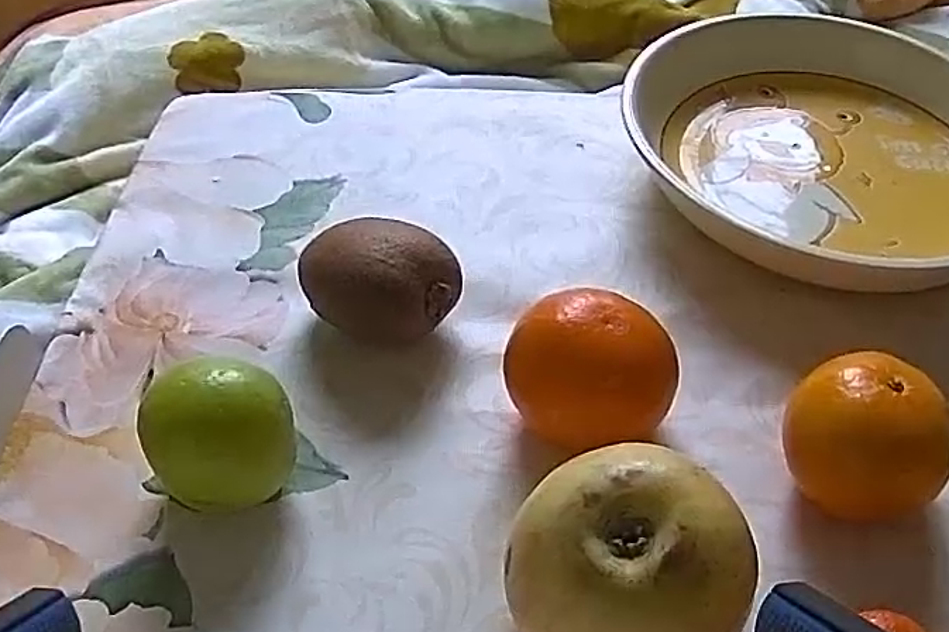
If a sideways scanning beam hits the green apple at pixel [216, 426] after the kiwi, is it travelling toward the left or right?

Left

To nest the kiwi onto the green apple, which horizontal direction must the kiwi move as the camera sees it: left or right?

Left

